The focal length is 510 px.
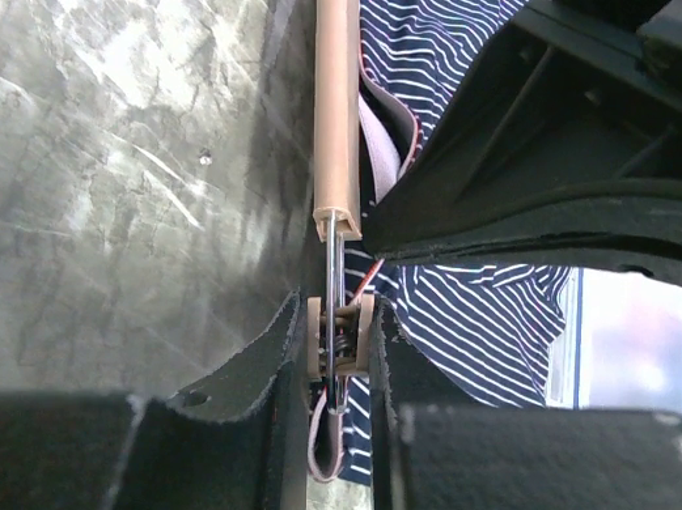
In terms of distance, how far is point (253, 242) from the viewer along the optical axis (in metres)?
0.180

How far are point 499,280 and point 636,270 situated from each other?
175mm

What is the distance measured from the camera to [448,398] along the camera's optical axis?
77mm

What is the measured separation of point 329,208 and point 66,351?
77 mm

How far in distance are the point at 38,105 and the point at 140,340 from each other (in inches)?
2.68

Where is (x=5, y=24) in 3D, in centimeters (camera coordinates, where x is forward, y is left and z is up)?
(13.1, 8.4, 5.8)

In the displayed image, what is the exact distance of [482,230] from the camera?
0.430 feet

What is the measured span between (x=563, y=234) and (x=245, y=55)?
0.126 m

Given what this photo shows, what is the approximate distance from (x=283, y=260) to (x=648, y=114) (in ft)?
0.409

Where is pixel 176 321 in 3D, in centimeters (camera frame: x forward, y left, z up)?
(15.7, 4.9, -2.0)

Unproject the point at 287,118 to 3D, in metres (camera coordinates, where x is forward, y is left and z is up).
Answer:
(0.195, 0.020, 0.052)

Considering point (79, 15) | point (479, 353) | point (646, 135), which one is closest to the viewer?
point (646, 135)

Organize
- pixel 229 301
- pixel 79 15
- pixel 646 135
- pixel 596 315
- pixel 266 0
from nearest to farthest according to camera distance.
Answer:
pixel 646 135
pixel 79 15
pixel 229 301
pixel 266 0
pixel 596 315

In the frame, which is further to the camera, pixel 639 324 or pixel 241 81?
pixel 639 324

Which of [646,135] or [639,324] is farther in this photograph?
[639,324]

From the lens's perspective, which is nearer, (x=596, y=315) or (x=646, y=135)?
(x=646, y=135)

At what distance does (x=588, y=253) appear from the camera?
0.124m

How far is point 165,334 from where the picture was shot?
0.154 m

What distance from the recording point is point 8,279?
0.417ft

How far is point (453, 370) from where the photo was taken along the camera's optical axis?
0.255 meters

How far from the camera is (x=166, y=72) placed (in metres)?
0.161

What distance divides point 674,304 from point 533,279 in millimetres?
470

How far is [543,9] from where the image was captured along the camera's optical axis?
0.419 feet
